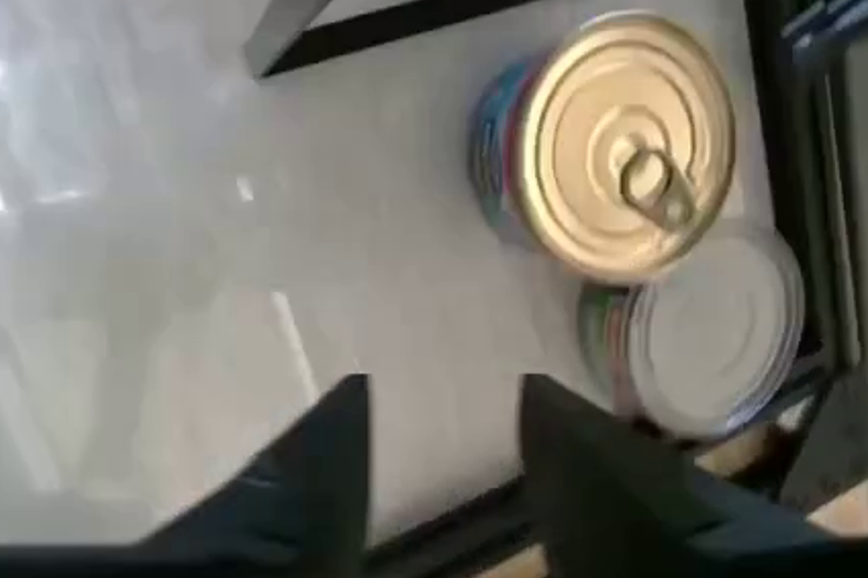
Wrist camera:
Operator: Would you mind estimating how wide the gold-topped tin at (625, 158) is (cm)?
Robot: Roughly 8.3 cm.
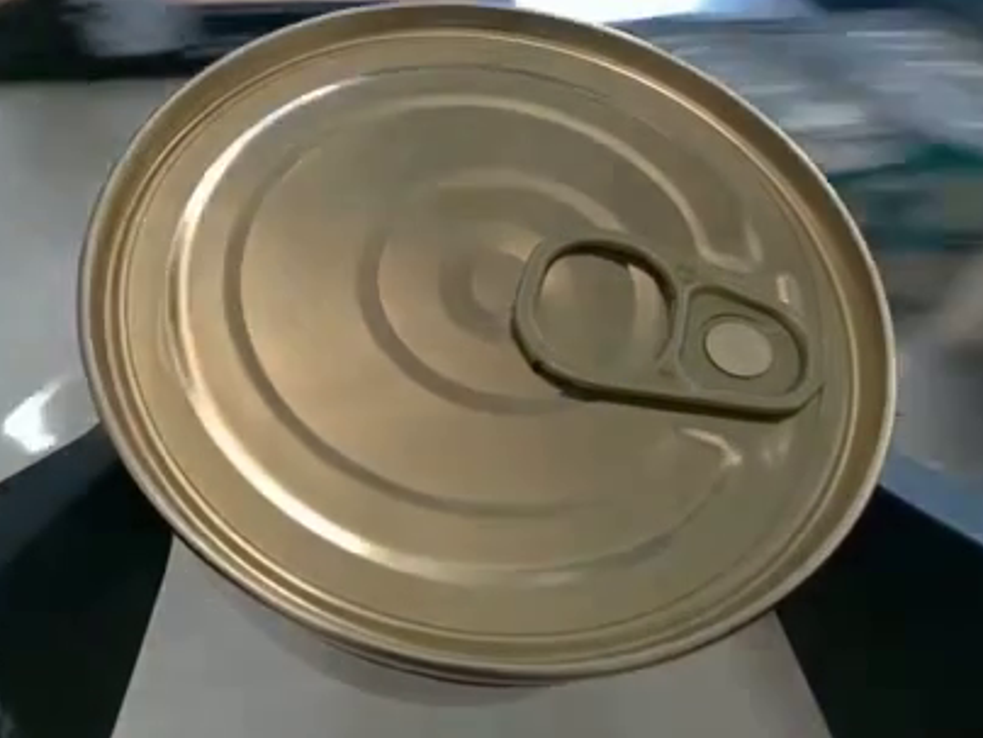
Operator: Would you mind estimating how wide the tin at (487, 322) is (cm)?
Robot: Roughly 8.6 cm.
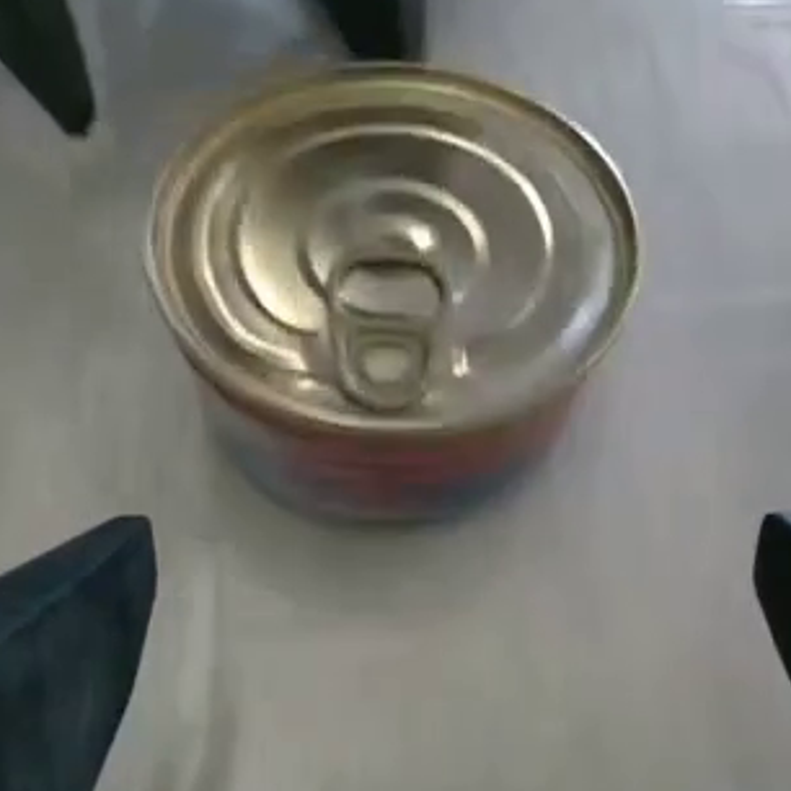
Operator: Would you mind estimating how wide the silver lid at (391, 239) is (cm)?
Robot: Roughly 8.4 cm.
